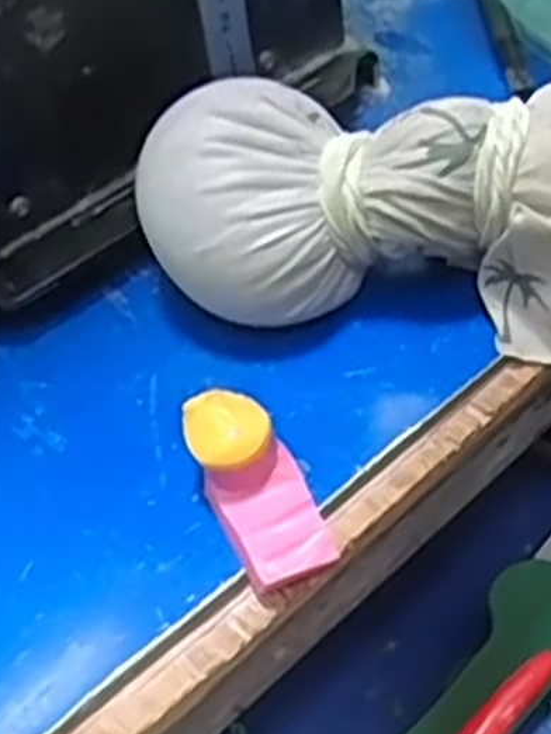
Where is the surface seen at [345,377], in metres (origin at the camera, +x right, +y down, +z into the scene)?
(0.018, 0.003, 0.275)

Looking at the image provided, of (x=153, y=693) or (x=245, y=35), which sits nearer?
(x=153, y=693)

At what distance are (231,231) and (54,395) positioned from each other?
66 millimetres

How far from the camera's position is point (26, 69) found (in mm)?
274

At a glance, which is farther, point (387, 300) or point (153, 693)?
point (387, 300)

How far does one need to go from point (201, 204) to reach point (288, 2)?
0.087 meters

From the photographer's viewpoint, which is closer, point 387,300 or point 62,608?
point 62,608

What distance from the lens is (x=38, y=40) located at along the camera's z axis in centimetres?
27.1

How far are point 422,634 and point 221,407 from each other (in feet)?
0.499

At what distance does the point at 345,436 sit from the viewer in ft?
0.863

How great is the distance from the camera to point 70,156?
0.298 m

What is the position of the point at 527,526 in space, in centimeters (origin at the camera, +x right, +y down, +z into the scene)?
(9.4, 6.0, 38.2)

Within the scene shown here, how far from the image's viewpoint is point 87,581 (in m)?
0.246

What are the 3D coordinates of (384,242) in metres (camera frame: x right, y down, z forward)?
(0.028, -0.031, 0.269)

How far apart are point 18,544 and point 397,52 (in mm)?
204

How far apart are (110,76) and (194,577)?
13.5 cm

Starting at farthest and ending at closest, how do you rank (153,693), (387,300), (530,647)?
1. (530,647)
2. (387,300)
3. (153,693)

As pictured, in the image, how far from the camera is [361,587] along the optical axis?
282mm

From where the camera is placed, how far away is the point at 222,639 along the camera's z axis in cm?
23.7

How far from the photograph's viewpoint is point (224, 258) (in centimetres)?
26.3

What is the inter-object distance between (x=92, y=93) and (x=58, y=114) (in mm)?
11

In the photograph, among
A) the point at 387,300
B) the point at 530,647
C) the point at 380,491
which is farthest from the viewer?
the point at 530,647

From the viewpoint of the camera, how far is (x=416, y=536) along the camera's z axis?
288 millimetres
